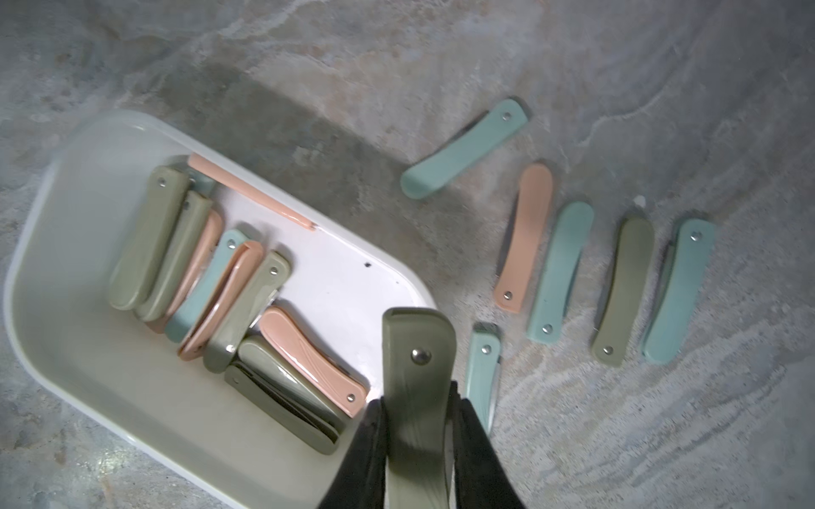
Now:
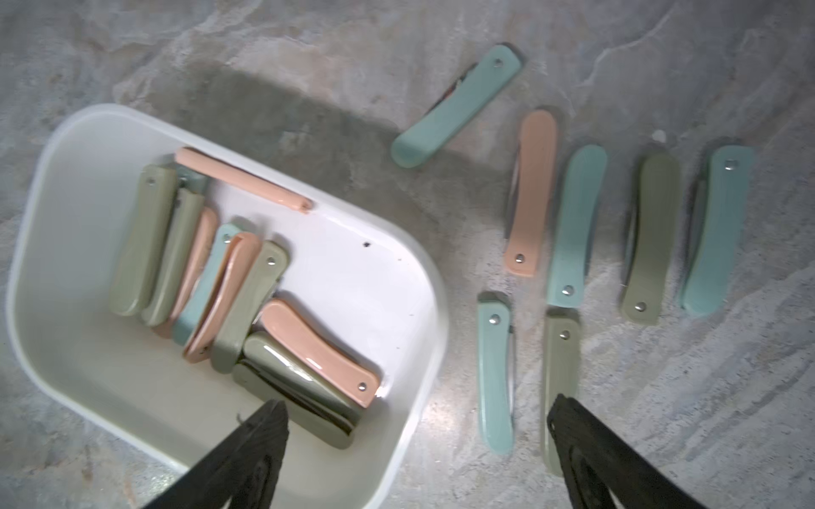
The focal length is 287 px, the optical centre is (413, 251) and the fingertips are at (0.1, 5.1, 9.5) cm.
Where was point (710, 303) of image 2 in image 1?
[666, 354]
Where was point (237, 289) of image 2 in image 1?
[237, 294]
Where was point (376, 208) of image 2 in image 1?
[380, 232]
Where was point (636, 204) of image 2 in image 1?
[613, 259]
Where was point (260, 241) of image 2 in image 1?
[264, 251]
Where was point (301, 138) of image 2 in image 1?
[313, 155]
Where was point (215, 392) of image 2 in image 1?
[206, 391]
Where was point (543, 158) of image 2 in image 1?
[538, 208]
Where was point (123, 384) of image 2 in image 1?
[115, 377]
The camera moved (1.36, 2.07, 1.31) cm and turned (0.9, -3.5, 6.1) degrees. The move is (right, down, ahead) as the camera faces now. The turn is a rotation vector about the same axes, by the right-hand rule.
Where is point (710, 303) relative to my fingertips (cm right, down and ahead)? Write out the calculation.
In image 1: (666, 354)
Lens distortion: small, but non-square pixels can throw off triangulation
Depth by eye ≈ 17.9 cm
Right of the camera ≈ 18.6 cm
Down from the camera ≈ 3.0 cm
Offset = (right, down, depth) - fingertips = (18.6, 3.0, 17.9) - (0.1, 5.1, 9.5) = (18.5, -2.1, 8.4) cm
Between the fingers? no
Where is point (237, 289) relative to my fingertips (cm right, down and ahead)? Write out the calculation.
In image 1: (237, 294)
Lens distortion: small
With the camera's turn undone = (237, 294) rotated by (-0.9, 3.5, -6.1) degrees = (265, 314)
Disparity in x = 265 - 237 = 28 px
Pixels from centre = 265 - 413 = -148 px
Depth = (focal length * move right - pixels from centre * move ahead) / disparity = (287 * 1.36 - (-148) * 1.31) / 28 = (390.32 - (-193.88)) / 28 = 584.2 / 28 = 20.9 cm
Right of the camera ≈ -12.8 cm
Down from the camera ≈ 2.6 cm
Offset = (right, down, depth) - fingertips = (-12.8, 2.6, 20.9) - (0.1, 5.1, 9.5) = (-12.9, -2.5, 11.4) cm
Between the fingers? no
